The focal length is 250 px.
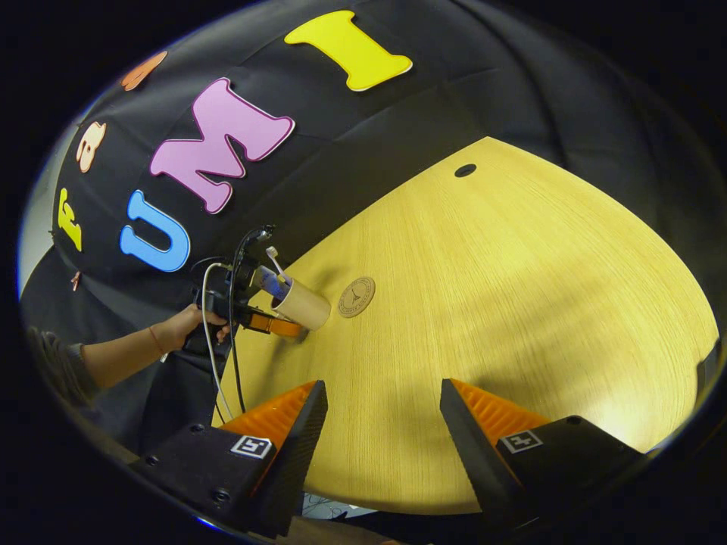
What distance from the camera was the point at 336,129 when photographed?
48.7cm

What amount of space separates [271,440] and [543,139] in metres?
0.753

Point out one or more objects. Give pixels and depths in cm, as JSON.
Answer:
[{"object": "coaster", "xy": [356, 296], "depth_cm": 44.0}, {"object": "cup", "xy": [300, 304], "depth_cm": 43.0}, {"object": "desktop", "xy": [528, 303], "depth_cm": 20.8}]

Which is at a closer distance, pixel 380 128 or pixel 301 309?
pixel 301 309

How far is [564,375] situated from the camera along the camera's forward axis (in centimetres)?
13.5

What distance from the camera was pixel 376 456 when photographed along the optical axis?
7.95 inches

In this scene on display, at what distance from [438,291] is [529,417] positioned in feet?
0.800

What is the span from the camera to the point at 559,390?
130 millimetres

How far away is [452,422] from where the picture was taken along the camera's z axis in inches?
4.19

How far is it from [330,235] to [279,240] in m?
0.165

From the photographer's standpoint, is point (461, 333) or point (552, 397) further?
point (461, 333)

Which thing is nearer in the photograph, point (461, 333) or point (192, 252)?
point (461, 333)

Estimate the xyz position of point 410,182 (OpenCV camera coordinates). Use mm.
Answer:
(125, -274, 604)

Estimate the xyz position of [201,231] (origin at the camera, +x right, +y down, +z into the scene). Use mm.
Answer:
(-510, -152, 635)

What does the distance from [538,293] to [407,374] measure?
0.601 feet

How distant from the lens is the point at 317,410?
11.9 centimetres

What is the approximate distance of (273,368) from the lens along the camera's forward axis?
0.492m

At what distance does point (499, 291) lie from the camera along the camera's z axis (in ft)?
0.806
